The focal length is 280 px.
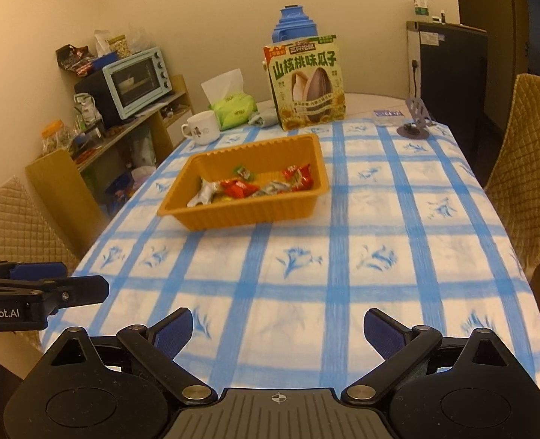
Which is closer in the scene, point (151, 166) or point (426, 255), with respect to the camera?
point (426, 255)

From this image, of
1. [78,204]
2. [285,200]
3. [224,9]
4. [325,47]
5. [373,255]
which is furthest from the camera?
[224,9]

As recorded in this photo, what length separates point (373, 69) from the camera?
1.183 m

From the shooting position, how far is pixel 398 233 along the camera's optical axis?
1.265ft

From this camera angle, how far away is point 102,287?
165 mm

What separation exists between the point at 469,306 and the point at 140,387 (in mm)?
354

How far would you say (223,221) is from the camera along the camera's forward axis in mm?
458

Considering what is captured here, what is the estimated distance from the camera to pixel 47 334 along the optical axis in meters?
0.358

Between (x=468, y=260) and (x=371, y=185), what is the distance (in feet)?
0.737

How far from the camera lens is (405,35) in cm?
101.4

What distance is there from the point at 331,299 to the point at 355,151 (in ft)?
1.279

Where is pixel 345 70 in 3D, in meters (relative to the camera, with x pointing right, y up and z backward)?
(0.367, 0.756, -1.230)

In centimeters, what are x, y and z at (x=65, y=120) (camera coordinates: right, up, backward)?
(-103.5, 52.8, -108.2)

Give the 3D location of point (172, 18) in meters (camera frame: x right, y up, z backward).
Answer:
(-0.543, 1.127, -1.196)

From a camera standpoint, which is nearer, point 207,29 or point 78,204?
point 78,204

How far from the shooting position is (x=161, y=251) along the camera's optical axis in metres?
0.462

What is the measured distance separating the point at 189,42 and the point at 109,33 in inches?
20.88

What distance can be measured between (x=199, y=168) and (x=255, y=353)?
1.367 feet

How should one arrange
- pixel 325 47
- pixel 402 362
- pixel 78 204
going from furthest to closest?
pixel 78 204 → pixel 325 47 → pixel 402 362

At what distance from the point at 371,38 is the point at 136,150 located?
1.338 m

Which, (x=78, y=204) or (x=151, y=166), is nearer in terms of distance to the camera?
(x=78, y=204)

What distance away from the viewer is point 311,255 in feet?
1.272

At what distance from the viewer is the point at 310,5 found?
1044 mm
